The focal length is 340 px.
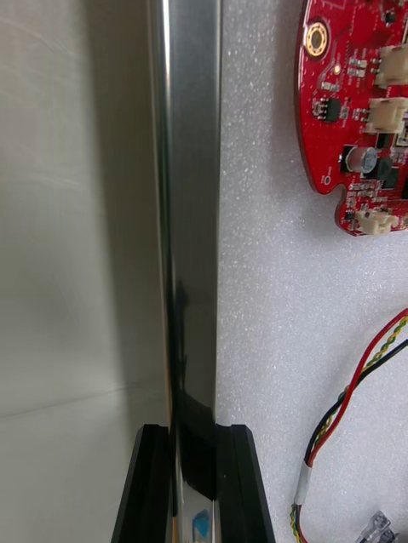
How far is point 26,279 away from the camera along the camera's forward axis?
0.088 m

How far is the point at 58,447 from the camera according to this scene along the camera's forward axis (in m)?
0.112

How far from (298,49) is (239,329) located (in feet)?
0.302

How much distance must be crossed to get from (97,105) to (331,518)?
27.1 centimetres

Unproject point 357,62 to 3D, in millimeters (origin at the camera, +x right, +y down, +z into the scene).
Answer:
(46, -63, 102)

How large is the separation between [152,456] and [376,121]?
12.2 cm

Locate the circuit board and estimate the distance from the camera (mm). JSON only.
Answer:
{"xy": [352, 119], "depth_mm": 108}

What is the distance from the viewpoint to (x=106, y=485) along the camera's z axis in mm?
128

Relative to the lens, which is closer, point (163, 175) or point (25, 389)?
point (163, 175)

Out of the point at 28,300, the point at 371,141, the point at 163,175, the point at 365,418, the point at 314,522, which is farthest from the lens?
the point at 314,522

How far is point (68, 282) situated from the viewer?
93 mm

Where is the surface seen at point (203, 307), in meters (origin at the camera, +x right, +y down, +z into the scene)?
(0.000, 0.009, 0.081)

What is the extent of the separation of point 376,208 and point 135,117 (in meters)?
0.092

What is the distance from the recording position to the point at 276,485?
7.03 inches

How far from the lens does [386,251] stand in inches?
5.61

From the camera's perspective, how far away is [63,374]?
103 millimetres

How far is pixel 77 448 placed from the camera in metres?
0.115

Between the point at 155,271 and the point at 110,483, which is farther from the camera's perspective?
the point at 110,483
